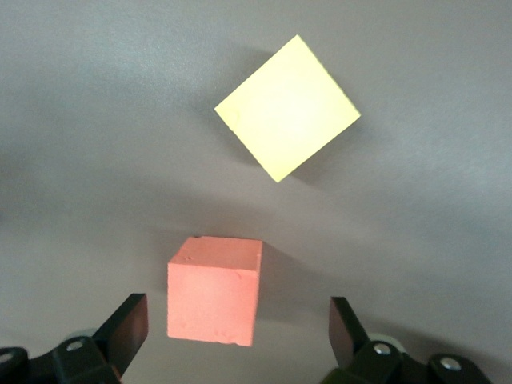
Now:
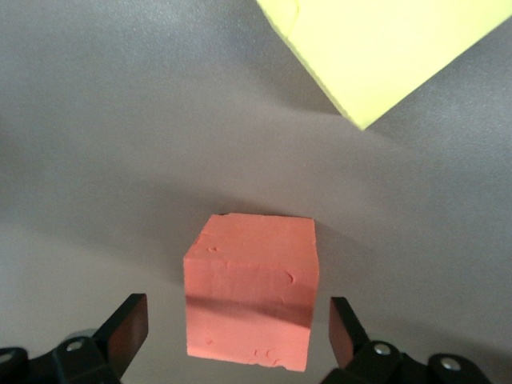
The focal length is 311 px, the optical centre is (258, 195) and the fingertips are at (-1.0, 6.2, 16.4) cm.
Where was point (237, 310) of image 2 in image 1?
[203, 301]
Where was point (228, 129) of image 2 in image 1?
[201, 176]
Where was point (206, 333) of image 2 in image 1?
[181, 318]
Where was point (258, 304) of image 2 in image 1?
[218, 296]
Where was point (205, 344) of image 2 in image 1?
[180, 327]
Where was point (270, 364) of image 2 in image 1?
[226, 341]
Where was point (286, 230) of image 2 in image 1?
[241, 247]
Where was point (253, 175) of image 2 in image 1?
[218, 209]
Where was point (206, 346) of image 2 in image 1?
[181, 329]
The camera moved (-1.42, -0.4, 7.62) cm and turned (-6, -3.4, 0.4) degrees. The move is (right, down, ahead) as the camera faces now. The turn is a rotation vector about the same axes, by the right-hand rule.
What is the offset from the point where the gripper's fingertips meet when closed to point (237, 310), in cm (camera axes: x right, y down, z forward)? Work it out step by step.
Same point in image 1: (203, 301)
Lens distortion: small
Without the rotation = (203, 301) rotated by (6, 3.4, -0.4) degrees = (224, 265)
Parallax in y = 265 - 310 = -45 px
Pixels from centre = 265 - 195 = 70 px
Depth = (focal length × move down - pixels from centre × move ahead) / parallax = (311 × (-0.4) - 70 × 7.62) / (-45) = (-124.4 - 533.4) / (-45) = -657.8 / (-45) = 14.6 cm
Right of the camera = (x - centre x) × depth / focal length = (237 - 258) × 14.6 / 311 = -1.0 cm
Down from the camera = (y - centre y) × depth / focal length = (310 - 195) × 14.6 / 311 = 5.4 cm
Offset = (right, down, depth) - fingertips = (-1.0, 5.4, 14.6) - (-1.0, 6.2, 16.4) = (0.0, -0.8, -1.8) cm
Would closing now pinch that exact spot? yes
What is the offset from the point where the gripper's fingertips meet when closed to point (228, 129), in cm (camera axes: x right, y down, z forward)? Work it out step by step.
Same point in image 1: (201, 176)
Lens distortion: small
Without the rotation = (201, 176) rotated by (6, 3.4, -0.4) degrees = (219, 144)
Parallax in y = 144 - 129 = 15 px
Pixels from centre = 144 - 195 = -51 px
Depth = (focal length × move down - pixels from centre × move ahead) / parallax = (311 × (-0.4) - (-51) × 7.62) / 15 = (-124.4 - (-388.62)) / 15 = 264.22 / 15 = 17.6 cm
Right of the camera = (x - centre x) × depth / focal length = (228 - 258) × 17.6 / 311 = -1.7 cm
Down from the camera = (y - centre y) × depth / focal length = (129 - 195) × 17.6 / 311 = -3.7 cm
Offset = (right, down, depth) - fingertips = (-1.7, -3.7, 17.6) - (-1.0, 6.2, 16.4) = (-0.7, -9.9, 1.2) cm
Would closing now pinch that exact spot? no
